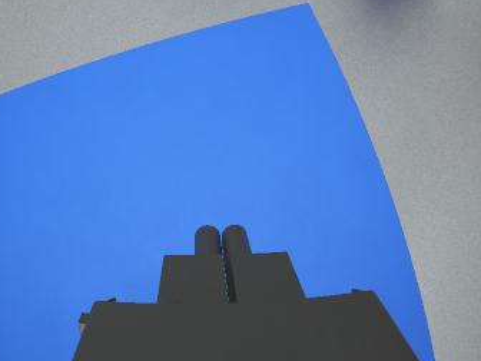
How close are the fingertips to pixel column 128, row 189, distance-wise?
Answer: 30.5 centimetres
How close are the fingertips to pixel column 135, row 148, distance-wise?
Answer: 31.8 centimetres
